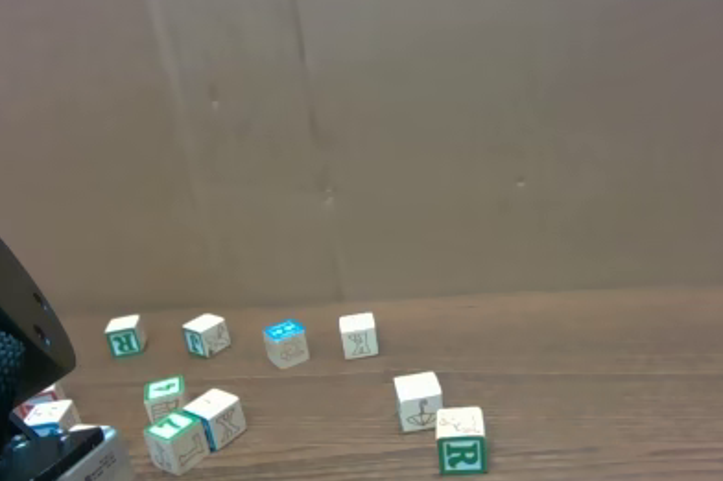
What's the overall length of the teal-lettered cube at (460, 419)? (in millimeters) 42 millimeters
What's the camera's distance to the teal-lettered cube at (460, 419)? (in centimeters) 38.1 centimeters
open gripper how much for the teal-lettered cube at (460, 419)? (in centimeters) 2.9 centimeters
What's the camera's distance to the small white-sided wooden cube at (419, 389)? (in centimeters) 41.9 centimeters
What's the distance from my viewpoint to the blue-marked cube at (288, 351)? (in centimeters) 53.4 centimeters
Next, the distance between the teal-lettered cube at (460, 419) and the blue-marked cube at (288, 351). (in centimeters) 20.4 centimeters
